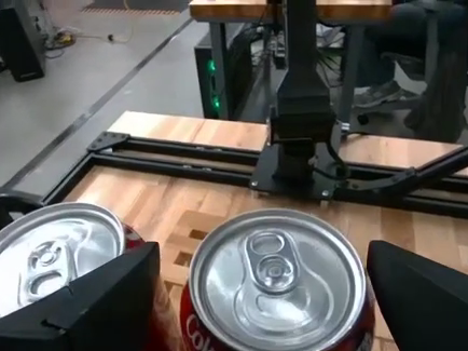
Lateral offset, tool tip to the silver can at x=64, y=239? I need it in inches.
That's 2.7 in to the left.

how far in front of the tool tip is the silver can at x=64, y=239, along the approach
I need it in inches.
Roughly 0.4 in.

